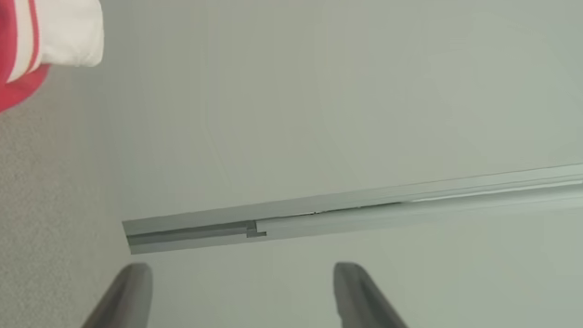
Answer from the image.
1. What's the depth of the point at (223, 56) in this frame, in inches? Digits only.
25.3
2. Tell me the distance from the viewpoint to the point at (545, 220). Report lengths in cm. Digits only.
78.1
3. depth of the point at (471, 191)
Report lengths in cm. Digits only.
75.2
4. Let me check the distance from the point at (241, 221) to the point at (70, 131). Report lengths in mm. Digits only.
432
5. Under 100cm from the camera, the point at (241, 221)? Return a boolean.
true
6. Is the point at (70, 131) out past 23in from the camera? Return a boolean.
false
